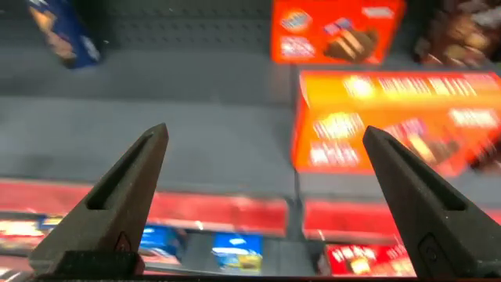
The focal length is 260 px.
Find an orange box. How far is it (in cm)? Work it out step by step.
Position in the image: (329, 31)
Endpoints: (272, 32), (394, 32)
Apparent size = 394 − 272 = 122 px
Physical size ≈ 18.6 cm
Distance = focal length × physical size ÷ apparent size = 260 × 18.6 ÷ 122 = 39.6 cm
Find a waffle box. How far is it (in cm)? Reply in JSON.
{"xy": [350, 261], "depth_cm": 49.6}
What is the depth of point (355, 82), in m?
0.23
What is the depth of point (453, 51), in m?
0.39
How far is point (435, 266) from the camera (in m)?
0.07
